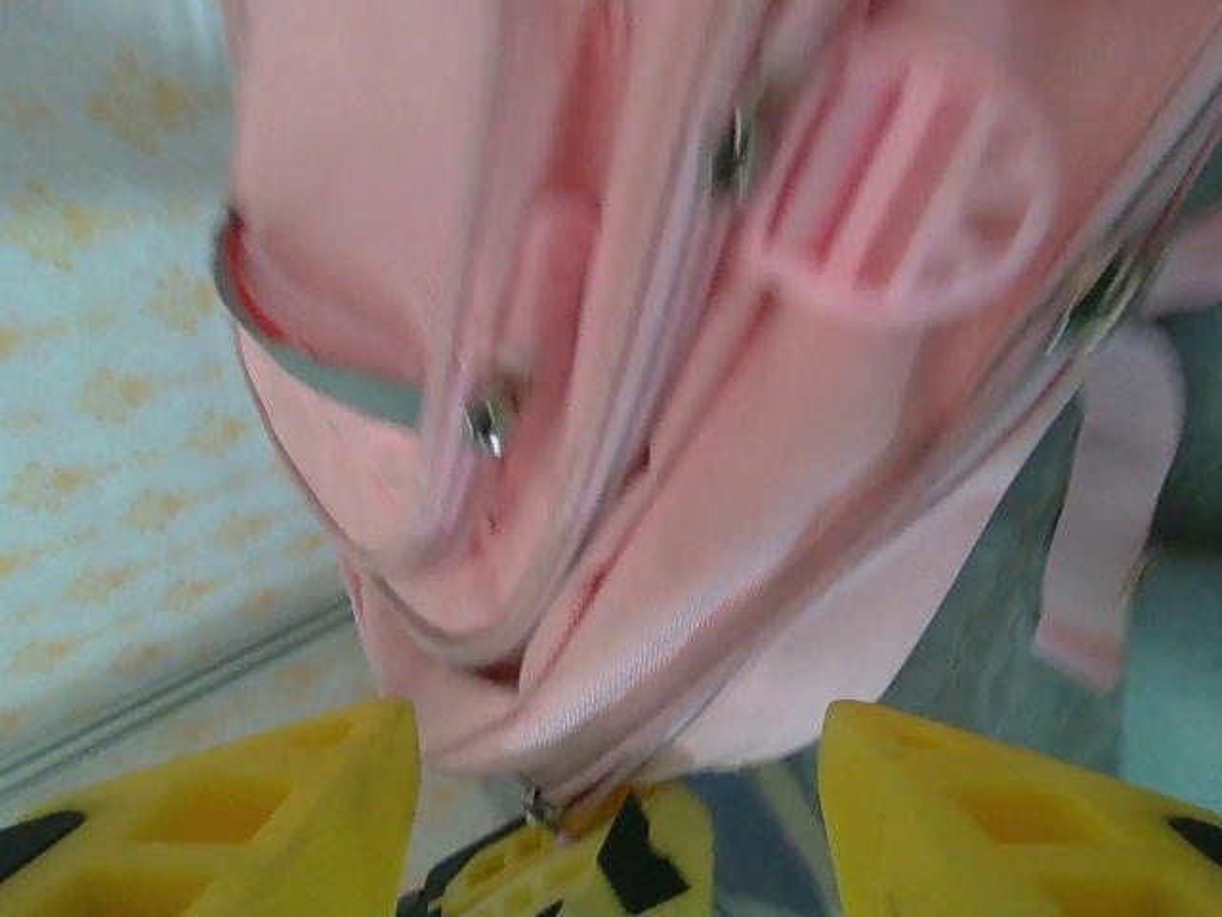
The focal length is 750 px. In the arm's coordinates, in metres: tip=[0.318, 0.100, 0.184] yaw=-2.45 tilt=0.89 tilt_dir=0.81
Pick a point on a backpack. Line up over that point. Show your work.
Backpack: at (739, 430)
Where the gripper would land: (906, 536)
Gap right in the image ≈ -0.022 m
Gap up in the image ≈ 0.018 m
Image right, in the arm's axes = (cos(yaw), sin(yaw)) = (cos(-2.45), sin(-2.45)) = (-0.770, -0.638)
Image up, in the arm's axes = (-sin(yaw), cos(yaw)) = (0.638, -0.770)
Move = gap right × image right + gap up × image up = -0.022 × (-0.770, -0.638) + 0.018 × (0.638, -0.770) = (0.028, 0.000) m
Target = tip + move = (0.318, 0.100) + (0.028, 0.000) = (0.346, 0.100) m
Distance to move = √(0.028² + 0.000²) = 0.028 m
Lined up before the move (within 0.02 m)? 0.028 ≥ 0.02, so no
